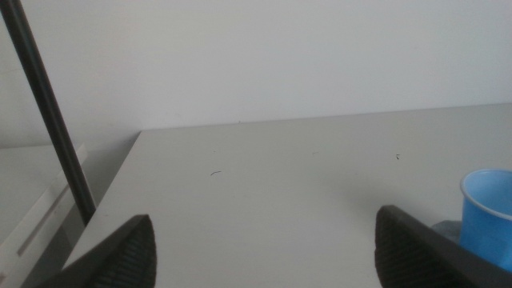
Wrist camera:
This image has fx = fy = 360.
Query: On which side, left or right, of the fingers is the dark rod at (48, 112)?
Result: Left, that's it.
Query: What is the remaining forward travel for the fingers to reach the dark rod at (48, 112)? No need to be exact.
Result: Approximately 31 centimetres.
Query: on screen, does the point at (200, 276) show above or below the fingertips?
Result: The point at (200, 276) appears below the fingertips in the picture.
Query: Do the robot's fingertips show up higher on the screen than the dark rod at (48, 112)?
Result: No.
